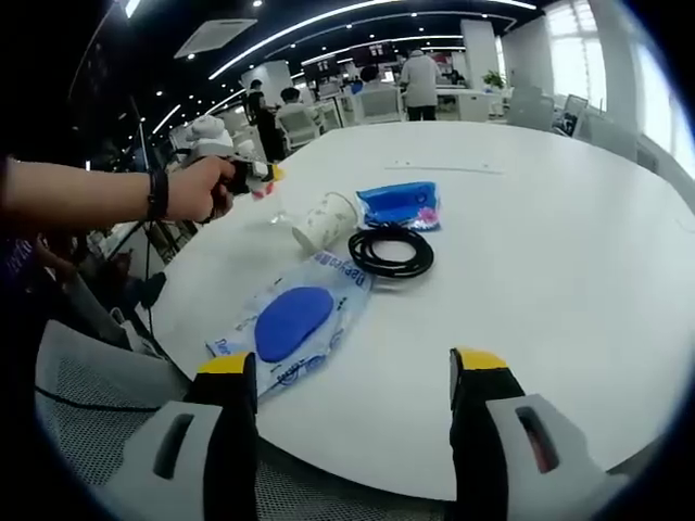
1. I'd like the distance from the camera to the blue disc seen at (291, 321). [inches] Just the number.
9.9
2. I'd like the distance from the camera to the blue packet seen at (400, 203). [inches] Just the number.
13.9
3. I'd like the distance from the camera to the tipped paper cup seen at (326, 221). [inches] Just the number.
12.5
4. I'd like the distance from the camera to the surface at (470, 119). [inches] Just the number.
87.5
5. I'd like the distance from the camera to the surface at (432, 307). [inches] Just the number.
9.1
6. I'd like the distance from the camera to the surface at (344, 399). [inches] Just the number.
7.1
